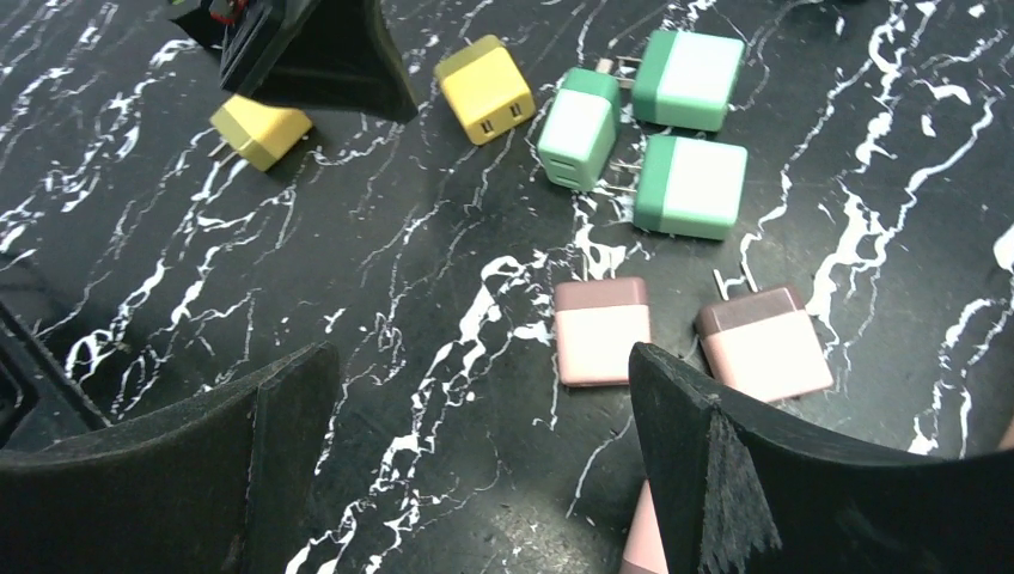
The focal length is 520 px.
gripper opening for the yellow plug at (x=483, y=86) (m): 0.040
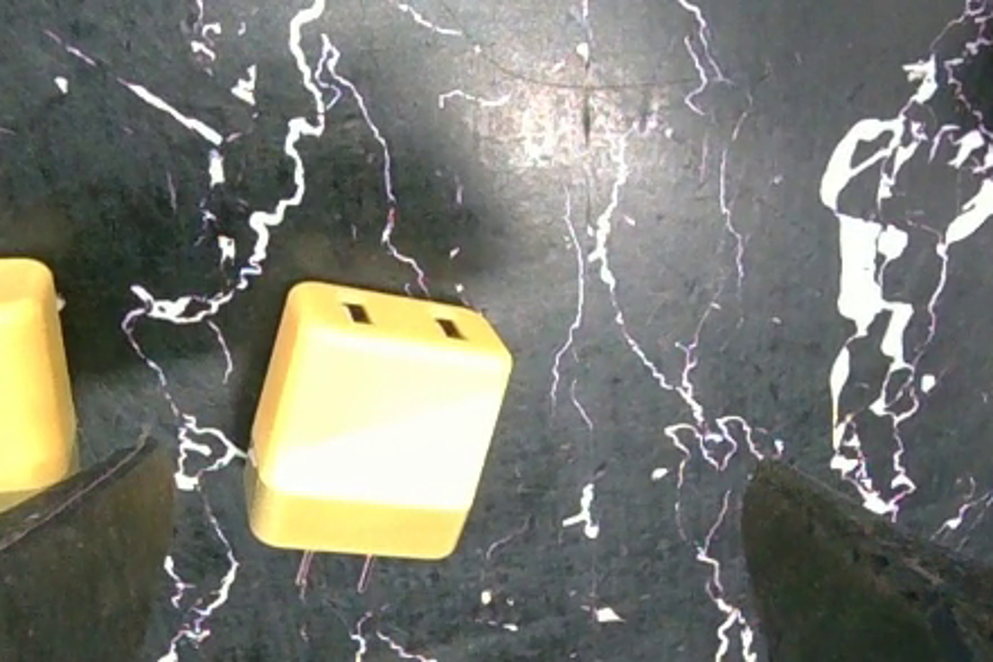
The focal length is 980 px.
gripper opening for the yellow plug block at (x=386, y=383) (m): 0.042
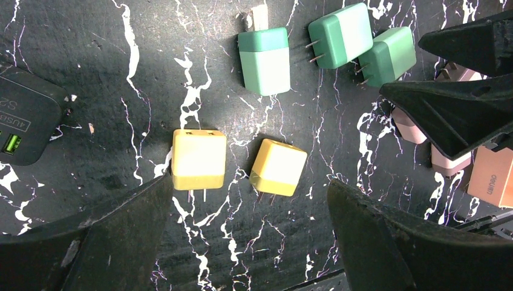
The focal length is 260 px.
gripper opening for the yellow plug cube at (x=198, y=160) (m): 0.041
